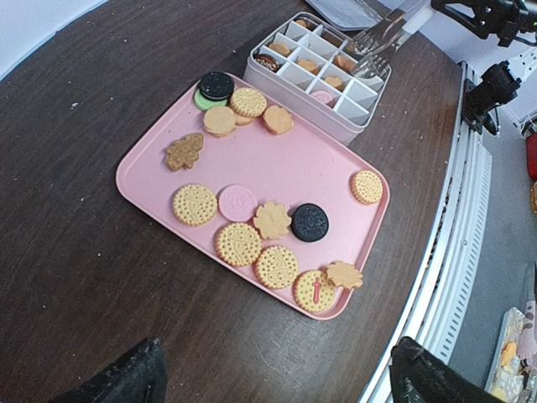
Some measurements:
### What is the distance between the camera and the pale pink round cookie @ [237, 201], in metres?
approximately 0.317 metres

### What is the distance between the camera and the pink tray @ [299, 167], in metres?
approximately 0.356 metres

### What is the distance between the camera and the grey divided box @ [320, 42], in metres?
approximately 0.389 metres

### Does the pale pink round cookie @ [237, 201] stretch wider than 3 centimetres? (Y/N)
Y

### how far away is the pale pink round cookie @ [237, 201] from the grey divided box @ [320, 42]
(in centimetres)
approximately 28.8 centimetres

